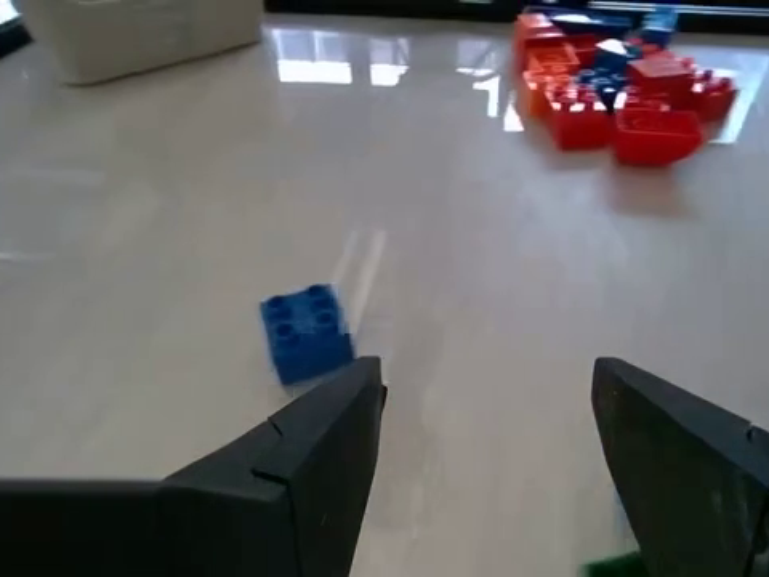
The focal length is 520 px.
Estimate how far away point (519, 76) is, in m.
0.415
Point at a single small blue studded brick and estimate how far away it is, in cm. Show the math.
Location: (303, 332)
Endpoints: (268, 345), (345, 321)
Size in pixels = sqrt((345 - 268)**2 + (345 - 321)**2) = 81 px
Physical size ~ 3.1 cm
Distance = focal length * physical size / size in pixels = 520 * 3.1 / 81 = 19.9 cm
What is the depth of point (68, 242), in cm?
27.7
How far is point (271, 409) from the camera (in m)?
0.203
